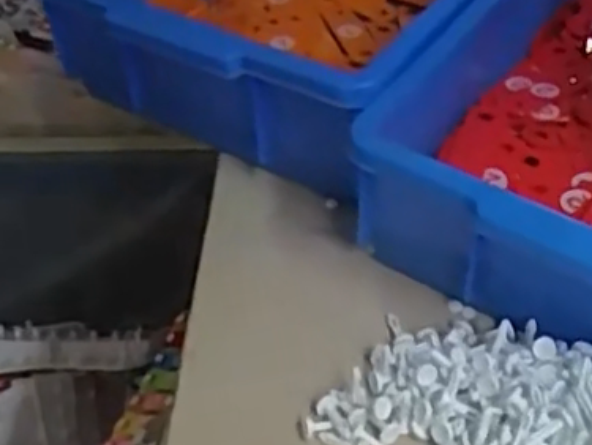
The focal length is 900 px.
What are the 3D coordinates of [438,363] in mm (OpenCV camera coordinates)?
(68, 67, 432)

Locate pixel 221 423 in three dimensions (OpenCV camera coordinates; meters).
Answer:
(-0.034, 0.094, 0.444)

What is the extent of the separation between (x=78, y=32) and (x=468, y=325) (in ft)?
0.911

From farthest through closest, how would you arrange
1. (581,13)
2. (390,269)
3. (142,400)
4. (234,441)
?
(142,400), (581,13), (390,269), (234,441)

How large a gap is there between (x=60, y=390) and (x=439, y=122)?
67.6cm

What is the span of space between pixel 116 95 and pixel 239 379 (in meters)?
0.211

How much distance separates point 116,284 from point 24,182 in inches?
6.81

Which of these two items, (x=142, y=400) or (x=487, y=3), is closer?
(x=487, y=3)

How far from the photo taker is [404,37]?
1.567 feet

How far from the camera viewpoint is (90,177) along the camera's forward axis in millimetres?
1003

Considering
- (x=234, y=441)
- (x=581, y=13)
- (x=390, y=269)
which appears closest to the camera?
(x=234, y=441)

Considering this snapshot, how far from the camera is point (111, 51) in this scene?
0.520 metres

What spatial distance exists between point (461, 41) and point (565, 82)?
108 millimetres

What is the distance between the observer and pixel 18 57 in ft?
3.811

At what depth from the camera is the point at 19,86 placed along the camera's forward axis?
112.4 cm

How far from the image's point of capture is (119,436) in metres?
0.962

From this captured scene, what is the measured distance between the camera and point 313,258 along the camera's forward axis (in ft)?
1.667

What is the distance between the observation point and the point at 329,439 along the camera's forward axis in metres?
0.427

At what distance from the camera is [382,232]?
0.479 m

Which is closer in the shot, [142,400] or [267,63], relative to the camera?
[267,63]

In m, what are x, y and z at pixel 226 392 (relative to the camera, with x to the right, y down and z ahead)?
(-0.033, 0.082, 0.457)

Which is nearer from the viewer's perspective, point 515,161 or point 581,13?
point 515,161

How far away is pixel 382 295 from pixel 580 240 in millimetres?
133
